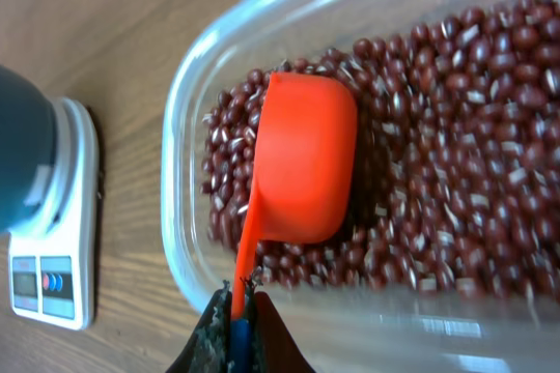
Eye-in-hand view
Query: Would turning the camera to the right make the white scale at [51, 245] drift toward the edge of the frame?
Result: yes
Query: Moving sideways, through which edge could the white scale at [51, 245] leave the frame after the shorter trip: left or right?
Result: left
